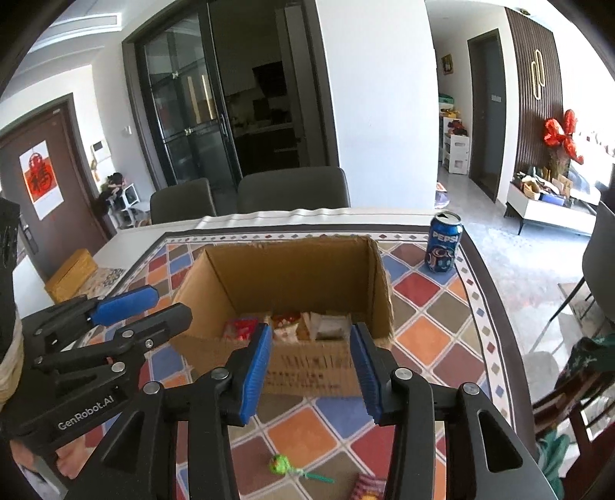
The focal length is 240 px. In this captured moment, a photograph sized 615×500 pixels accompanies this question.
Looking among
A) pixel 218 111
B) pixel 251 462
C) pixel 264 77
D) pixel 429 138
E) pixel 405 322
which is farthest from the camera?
pixel 264 77

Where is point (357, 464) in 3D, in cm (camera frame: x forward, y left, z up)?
(19.8, -5.4, -23.0)

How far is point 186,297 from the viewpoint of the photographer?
260 millimetres

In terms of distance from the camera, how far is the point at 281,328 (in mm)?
333

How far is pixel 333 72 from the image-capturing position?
0.949m

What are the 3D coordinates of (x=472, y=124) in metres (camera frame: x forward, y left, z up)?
(2.224, -2.189, 1.901)

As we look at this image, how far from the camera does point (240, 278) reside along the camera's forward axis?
0.339m

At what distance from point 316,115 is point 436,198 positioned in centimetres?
109.2

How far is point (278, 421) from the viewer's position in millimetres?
256

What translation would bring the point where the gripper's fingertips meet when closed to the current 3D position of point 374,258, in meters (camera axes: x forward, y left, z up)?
(0.132, -0.071, 0.044)

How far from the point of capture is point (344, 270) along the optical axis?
0.312 meters

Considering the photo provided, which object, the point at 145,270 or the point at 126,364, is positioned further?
the point at 145,270

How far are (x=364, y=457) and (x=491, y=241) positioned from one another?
204.8 centimetres

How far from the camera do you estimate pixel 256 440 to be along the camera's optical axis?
234 millimetres

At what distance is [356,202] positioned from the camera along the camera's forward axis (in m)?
1.438

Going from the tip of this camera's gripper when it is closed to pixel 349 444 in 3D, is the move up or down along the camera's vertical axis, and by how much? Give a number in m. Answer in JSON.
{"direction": "down", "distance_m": 0.177}

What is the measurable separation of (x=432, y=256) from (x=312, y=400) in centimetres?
32.5

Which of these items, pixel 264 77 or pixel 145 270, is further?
pixel 264 77

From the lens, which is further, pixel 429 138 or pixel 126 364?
pixel 429 138

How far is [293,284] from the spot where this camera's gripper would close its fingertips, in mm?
208

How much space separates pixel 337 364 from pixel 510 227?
2467 millimetres

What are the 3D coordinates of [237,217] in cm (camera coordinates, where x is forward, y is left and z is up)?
(74.1, 24.1, 15.7)

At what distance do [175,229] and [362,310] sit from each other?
2.419 feet

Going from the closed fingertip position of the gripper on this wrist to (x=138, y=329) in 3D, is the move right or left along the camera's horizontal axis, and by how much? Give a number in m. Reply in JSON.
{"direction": "left", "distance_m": 0.094}

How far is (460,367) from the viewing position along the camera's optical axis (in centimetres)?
26.6

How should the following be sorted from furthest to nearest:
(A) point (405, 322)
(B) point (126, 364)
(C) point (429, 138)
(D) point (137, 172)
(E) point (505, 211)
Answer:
(E) point (505, 211), (D) point (137, 172), (C) point (429, 138), (A) point (405, 322), (B) point (126, 364)

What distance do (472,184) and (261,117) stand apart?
3.182 meters
